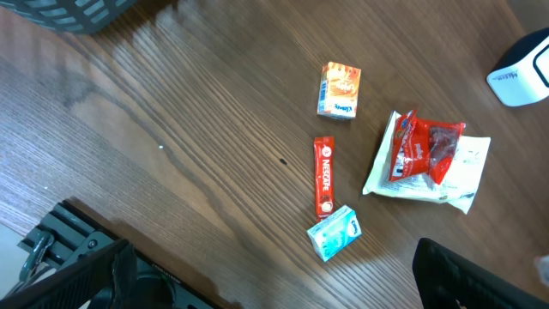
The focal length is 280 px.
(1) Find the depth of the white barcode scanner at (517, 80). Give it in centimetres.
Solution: 47.7
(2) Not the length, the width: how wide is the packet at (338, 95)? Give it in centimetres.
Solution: 5.4
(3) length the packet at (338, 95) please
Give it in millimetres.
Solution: 78
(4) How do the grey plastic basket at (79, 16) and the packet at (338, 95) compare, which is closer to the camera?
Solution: grey plastic basket
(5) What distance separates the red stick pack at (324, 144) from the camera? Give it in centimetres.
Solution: 41.3
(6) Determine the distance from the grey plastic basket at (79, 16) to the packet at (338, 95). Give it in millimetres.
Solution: 313
